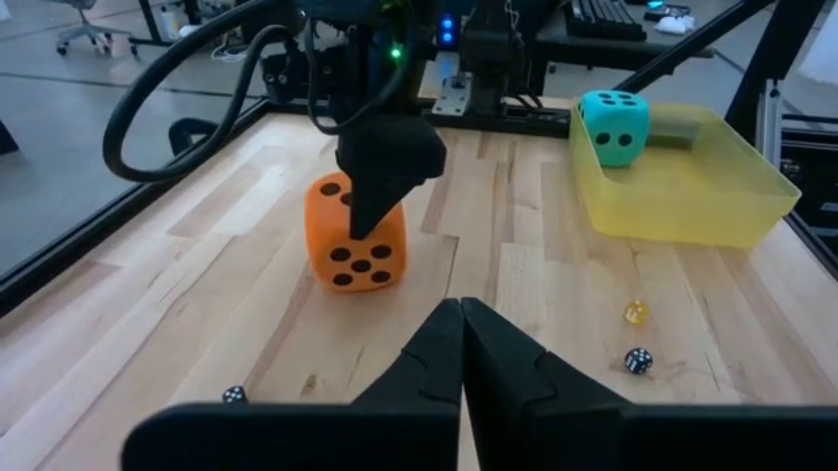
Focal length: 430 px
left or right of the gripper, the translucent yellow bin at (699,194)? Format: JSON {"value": "right"}
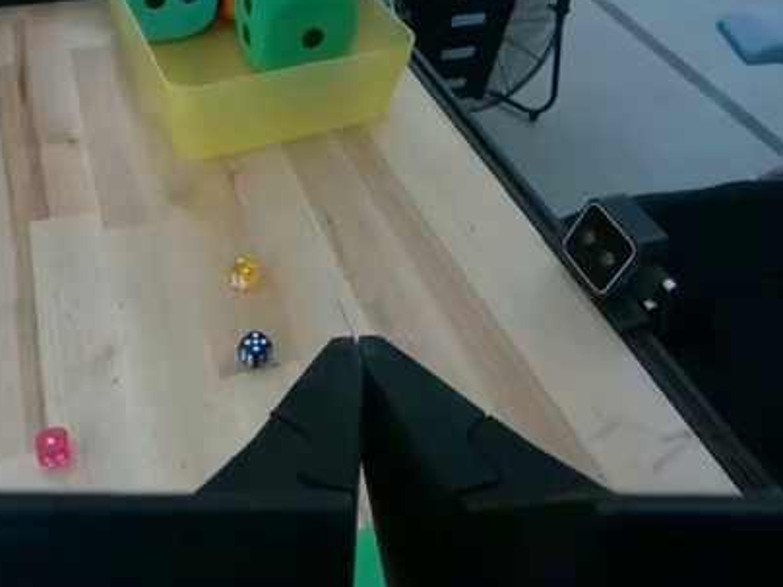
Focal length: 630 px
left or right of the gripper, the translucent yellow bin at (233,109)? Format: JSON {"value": "left"}
